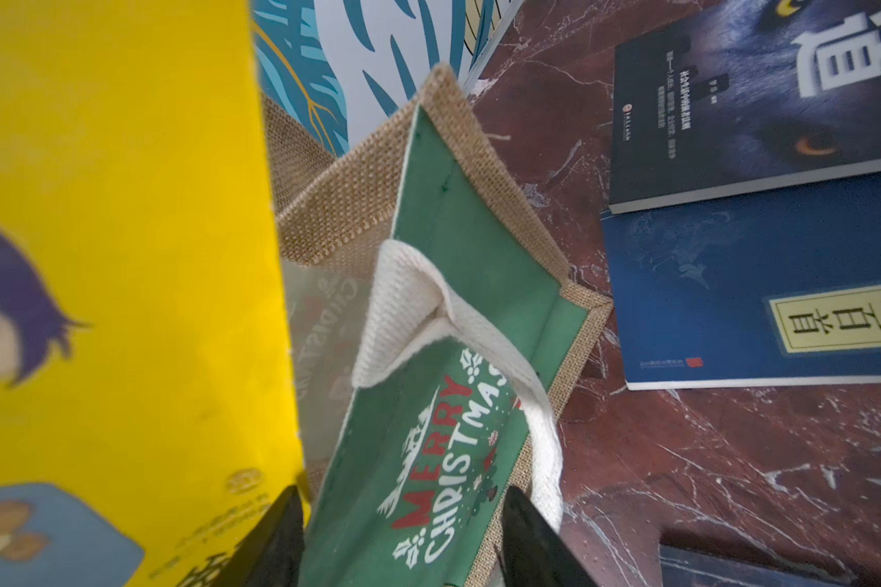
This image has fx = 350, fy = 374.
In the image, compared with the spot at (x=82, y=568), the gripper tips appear higher.
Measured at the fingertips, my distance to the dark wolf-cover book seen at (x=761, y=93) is 0.320 m.
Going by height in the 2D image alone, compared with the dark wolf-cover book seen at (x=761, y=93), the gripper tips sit lower.
